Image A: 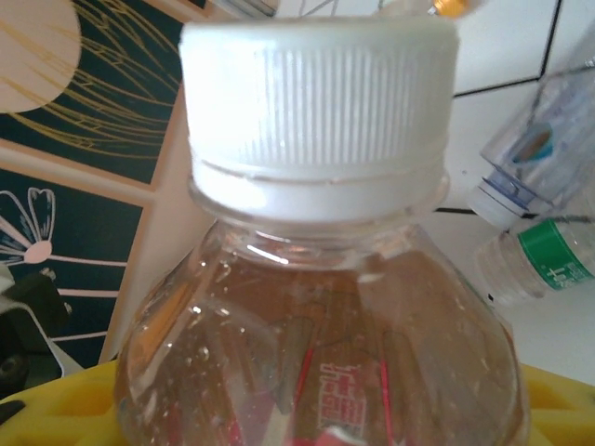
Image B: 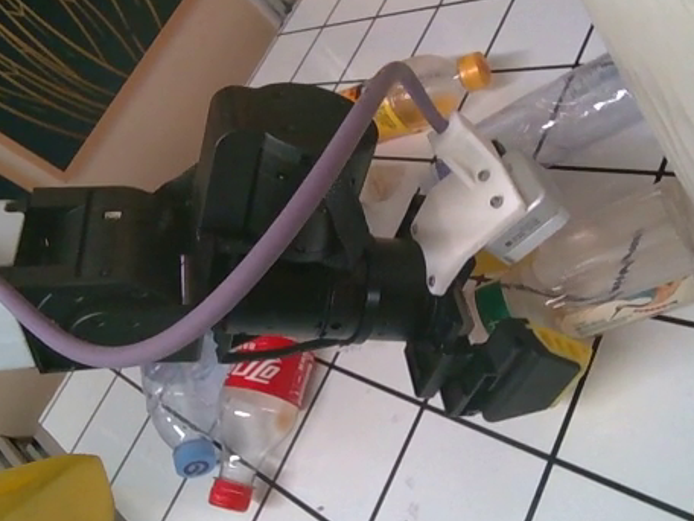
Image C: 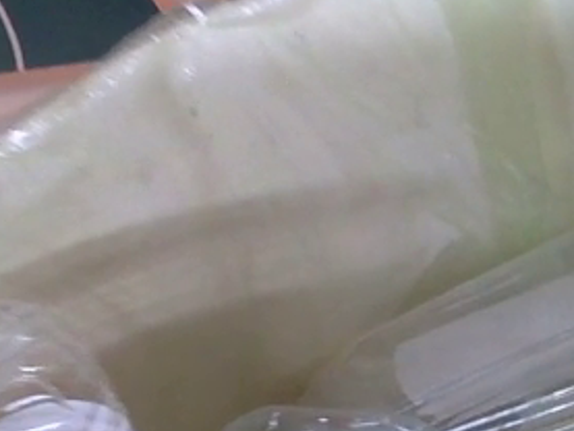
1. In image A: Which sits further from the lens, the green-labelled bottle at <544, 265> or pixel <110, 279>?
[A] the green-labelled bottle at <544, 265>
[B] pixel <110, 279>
B
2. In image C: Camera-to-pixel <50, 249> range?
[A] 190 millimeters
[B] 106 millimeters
A
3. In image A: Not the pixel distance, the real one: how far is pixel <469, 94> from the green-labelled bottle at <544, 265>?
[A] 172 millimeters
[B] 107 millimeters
A
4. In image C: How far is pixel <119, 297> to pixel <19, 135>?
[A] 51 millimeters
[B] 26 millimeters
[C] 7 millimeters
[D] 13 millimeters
A
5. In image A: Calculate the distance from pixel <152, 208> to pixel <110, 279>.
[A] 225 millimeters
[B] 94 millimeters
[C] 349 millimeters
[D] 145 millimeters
D
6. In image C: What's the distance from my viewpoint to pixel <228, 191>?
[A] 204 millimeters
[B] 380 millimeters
A
